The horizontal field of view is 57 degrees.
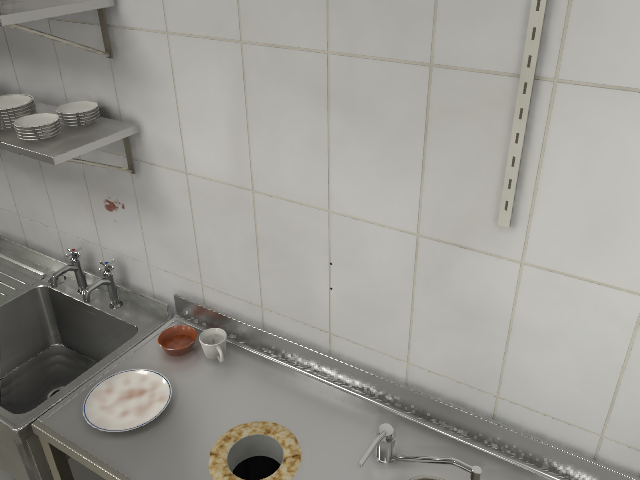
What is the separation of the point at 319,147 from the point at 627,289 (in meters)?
0.753

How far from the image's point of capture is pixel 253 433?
1.624m

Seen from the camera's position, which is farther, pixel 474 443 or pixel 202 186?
pixel 202 186

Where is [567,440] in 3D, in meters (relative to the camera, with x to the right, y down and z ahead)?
(0.604, 0.490, 1.445)

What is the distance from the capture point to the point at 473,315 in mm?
1432

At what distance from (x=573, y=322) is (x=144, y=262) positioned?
55.80 inches

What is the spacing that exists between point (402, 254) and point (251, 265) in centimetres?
52.3

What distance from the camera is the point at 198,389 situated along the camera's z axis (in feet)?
5.824

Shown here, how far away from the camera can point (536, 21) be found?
1.067 metres

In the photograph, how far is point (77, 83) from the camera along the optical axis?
185.0 centimetres

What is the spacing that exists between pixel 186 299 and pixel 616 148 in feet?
4.645

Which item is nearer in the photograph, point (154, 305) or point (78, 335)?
point (154, 305)

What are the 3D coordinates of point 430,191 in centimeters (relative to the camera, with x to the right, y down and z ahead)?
(25.2, -11.0, 134.7)

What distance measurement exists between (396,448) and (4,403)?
148.2 centimetres

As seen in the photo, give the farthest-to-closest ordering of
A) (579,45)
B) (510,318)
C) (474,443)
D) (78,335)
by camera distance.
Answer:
(78,335), (474,443), (510,318), (579,45)

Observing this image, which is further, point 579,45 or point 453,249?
point 453,249

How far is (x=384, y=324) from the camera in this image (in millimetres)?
1601

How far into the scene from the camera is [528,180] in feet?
3.981

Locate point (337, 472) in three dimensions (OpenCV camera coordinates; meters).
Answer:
(0.045, 0.594, 1.511)

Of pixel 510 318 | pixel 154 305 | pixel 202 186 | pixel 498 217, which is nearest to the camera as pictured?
pixel 498 217

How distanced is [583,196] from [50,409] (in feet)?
4.989

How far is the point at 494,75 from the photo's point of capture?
1.158m

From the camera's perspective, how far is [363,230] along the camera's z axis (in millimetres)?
1499
